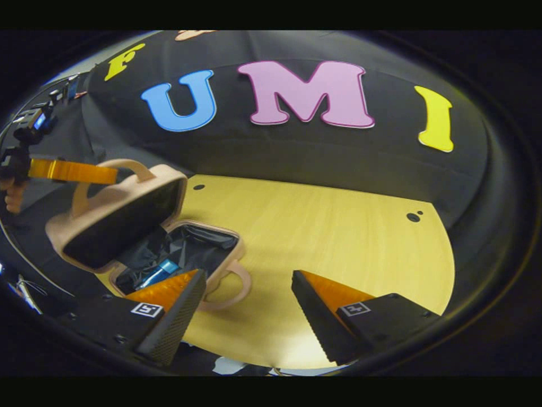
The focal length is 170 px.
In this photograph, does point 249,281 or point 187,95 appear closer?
point 249,281

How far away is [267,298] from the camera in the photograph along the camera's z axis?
0.972ft

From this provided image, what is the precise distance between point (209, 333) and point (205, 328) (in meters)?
0.016

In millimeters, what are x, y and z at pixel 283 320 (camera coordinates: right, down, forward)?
(36, 248, 248)

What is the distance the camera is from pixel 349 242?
42.3 cm

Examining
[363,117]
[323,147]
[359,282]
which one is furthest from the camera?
[323,147]

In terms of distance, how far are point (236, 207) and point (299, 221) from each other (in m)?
0.220

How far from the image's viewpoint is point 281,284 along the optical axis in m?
0.325

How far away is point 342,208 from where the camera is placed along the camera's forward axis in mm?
546

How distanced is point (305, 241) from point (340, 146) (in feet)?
1.189

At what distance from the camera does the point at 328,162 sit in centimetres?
56.3

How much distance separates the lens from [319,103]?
0.399 meters

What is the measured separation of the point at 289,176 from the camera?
0.664m

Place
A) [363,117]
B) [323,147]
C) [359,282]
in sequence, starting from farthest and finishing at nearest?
[323,147] → [363,117] → [359,282]

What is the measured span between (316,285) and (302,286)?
0.011 m

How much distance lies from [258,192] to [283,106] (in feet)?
1.222

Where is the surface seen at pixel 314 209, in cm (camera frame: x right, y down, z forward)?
(14.4, 2.0, 54.7)

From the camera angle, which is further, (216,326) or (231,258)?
(231,258)

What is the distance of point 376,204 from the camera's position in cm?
55.5

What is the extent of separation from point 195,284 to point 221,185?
64.2 centimetres

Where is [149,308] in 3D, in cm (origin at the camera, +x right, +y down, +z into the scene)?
(-6.1, 6.2, 5.4)

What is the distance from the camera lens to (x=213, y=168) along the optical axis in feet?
2.394

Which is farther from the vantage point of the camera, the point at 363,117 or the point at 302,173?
the point at 302,173
